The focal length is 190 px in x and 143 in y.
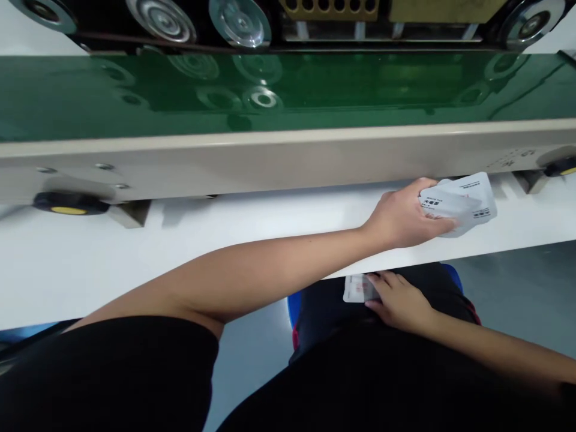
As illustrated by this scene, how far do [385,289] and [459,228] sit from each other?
0.605 ft

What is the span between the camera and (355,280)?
1.110ft

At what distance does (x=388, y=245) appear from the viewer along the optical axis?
0.601 ft

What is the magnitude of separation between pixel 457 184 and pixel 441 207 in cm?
3.4

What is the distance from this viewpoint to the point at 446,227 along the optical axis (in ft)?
0.53

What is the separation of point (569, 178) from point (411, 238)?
13.90 inches

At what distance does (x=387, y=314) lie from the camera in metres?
0.27

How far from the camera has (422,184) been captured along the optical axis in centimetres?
17.1

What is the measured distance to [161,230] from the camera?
32.8 cm

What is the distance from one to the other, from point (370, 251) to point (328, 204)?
11.8 centimetres

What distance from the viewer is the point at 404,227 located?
0.561ft

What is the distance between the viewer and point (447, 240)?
20.9cm

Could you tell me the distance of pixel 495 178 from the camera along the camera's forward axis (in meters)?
0.22

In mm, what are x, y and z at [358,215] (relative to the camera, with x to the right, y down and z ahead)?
(98, -1, 260)

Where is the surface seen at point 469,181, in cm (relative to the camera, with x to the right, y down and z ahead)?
(16.7, -4.5, 13.6)

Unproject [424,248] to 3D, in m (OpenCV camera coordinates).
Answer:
(0.177, 0.058, 0.213)
